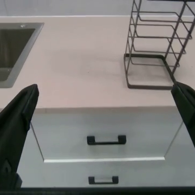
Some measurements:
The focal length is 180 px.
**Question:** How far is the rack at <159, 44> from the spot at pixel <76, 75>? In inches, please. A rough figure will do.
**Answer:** 13 inches

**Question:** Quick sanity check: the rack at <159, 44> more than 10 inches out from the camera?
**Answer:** Yes

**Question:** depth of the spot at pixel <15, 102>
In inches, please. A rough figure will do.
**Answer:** 4 inches

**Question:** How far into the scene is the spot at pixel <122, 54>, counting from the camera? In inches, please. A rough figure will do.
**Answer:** 21 inches

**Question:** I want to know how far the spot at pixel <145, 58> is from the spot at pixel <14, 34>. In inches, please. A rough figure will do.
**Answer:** 20 inches

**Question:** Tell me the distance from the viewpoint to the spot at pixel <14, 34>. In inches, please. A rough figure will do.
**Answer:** 27 inches

